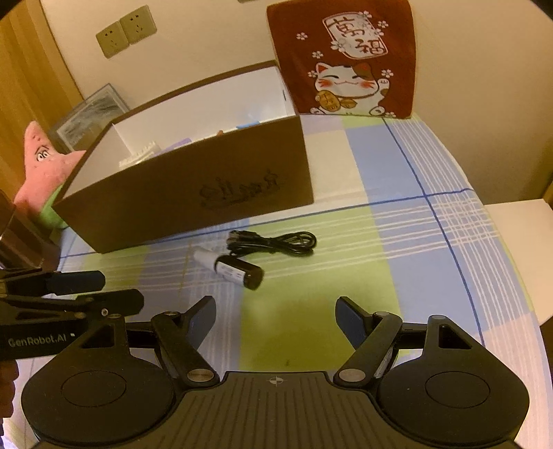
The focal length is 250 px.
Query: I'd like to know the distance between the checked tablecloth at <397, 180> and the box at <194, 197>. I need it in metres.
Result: They're about 0.25 metres apart.
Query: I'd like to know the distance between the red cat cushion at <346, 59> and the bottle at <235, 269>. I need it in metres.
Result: They're about 0.36 metres apart.
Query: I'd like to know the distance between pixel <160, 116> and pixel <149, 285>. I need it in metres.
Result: They're about 0.32 metres apart.
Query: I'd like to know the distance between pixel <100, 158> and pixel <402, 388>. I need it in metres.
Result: They're about 0.51 metres apart.
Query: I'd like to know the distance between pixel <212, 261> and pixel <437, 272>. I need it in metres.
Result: They're about 0.23 metres apart.
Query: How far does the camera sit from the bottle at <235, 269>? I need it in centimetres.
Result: About 25 centimetres from the camera.
